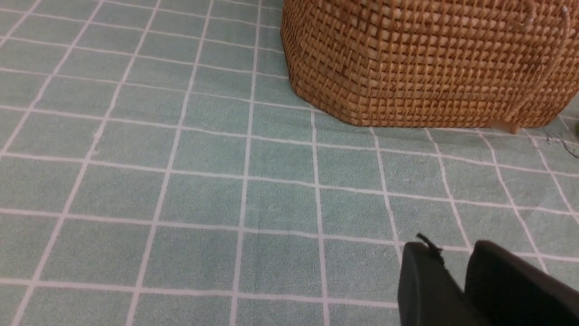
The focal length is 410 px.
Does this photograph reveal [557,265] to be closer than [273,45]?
Yes

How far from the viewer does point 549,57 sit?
0.298m

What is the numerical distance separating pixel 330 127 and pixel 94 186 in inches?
6.51

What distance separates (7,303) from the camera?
181 mm

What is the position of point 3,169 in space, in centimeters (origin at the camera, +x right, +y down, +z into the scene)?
(-16.1, 0.1, 22.8)

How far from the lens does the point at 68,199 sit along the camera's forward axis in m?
0.223

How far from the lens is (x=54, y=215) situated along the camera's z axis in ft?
0.705

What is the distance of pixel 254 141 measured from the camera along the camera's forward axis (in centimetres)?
28.3

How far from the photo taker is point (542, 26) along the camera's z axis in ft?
0.919

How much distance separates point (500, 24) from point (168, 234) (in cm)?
25.1

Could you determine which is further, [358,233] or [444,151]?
[444,151]

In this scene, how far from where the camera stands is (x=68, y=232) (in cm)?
21.0

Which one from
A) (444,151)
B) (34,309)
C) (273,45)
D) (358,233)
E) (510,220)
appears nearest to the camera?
(34,309)

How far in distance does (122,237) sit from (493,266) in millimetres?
178

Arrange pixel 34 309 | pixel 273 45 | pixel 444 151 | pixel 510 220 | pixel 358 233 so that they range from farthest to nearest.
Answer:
1. pixel 273 45
2. pixel 444 151
3. pixel 510 220
4. pixel 358 233
5. pixel 34 309

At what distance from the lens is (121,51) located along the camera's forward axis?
12.79 inches

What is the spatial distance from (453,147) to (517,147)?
6.1cm

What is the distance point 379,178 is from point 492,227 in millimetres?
79

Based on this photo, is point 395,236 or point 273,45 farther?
point 273,45

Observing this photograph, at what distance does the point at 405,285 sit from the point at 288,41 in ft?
0.899

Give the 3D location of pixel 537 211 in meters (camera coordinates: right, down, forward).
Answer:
(0.172, 0.030, 0.289)

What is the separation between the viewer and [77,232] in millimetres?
211

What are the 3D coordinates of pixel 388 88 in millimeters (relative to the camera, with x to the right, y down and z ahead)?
(69, -57, 295)
